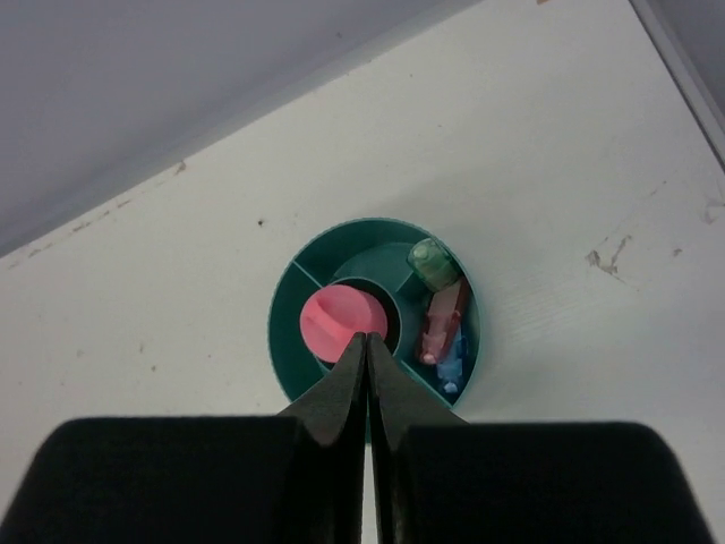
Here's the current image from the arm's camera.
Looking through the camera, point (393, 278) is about 14.2 inches away.
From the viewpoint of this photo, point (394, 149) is 16.0 inches away.
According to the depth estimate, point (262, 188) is 17.6 inches from the camera.
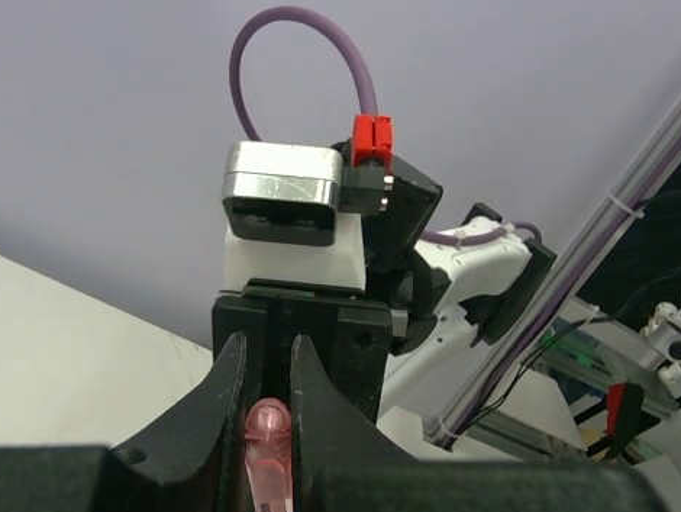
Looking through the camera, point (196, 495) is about 2.4 inches away.
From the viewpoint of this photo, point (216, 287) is 31.2 inches away.
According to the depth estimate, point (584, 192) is 28.1 inches from the camera.
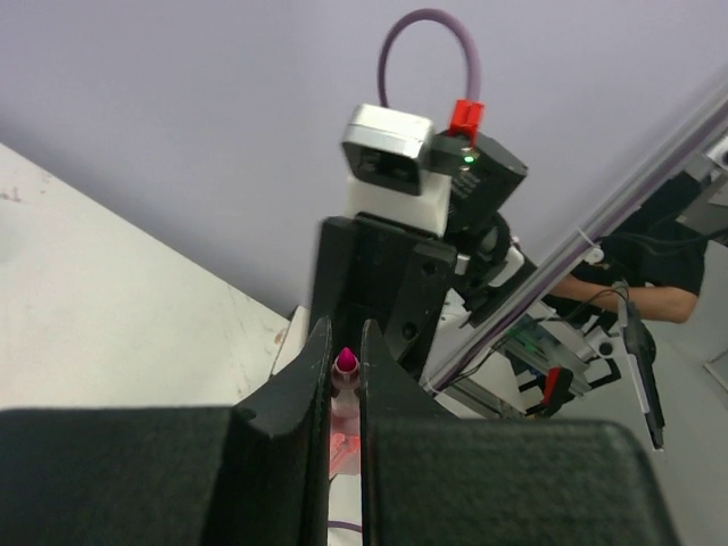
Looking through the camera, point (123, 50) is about 25.7 inches away.
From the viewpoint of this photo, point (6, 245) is 21.9 inches away.
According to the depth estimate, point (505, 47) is 24.1 inches from the camera.
